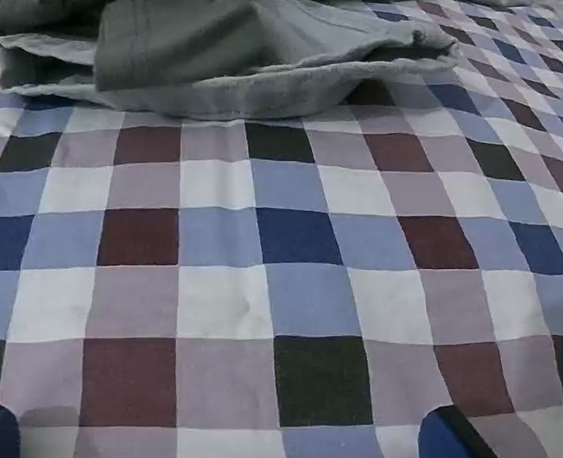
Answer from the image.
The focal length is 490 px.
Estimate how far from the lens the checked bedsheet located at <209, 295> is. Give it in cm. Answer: About 13.3 cm
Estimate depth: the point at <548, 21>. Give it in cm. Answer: About 41.8 cm
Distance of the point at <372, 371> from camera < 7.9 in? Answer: Yep
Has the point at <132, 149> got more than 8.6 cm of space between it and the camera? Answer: Yep
